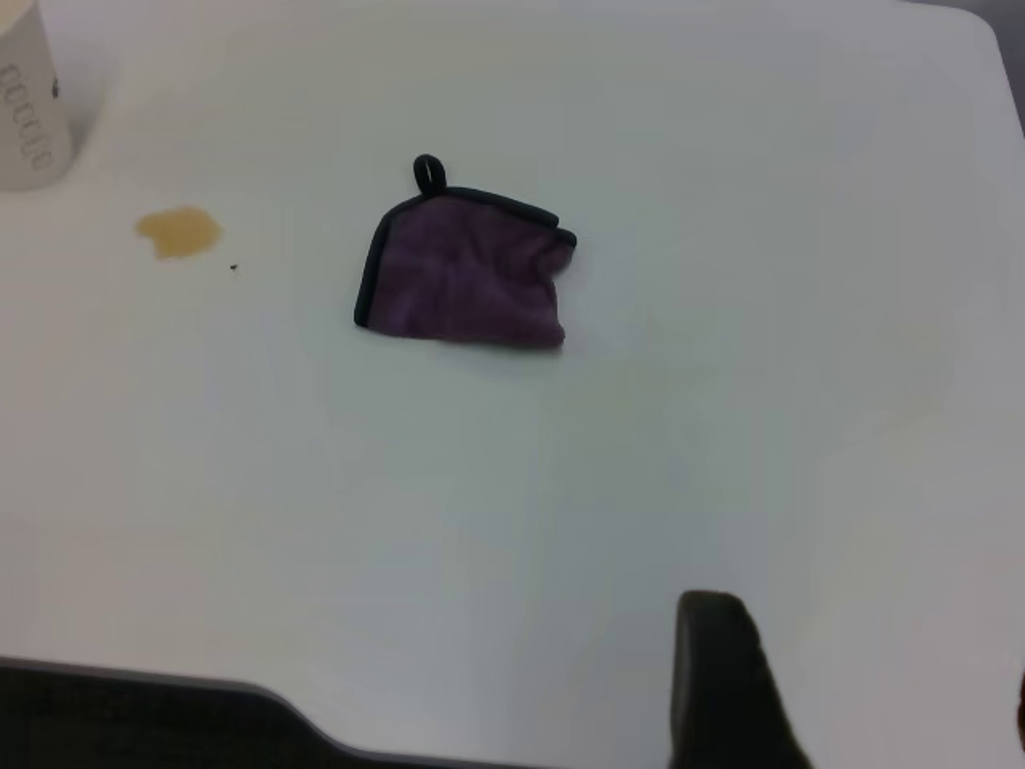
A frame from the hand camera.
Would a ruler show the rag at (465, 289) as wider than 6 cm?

Yes

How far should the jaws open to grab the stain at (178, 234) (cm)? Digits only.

4.2

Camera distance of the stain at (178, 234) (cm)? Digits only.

59.0

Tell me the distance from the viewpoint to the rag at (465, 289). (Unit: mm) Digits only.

566

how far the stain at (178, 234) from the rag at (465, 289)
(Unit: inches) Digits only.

7.0

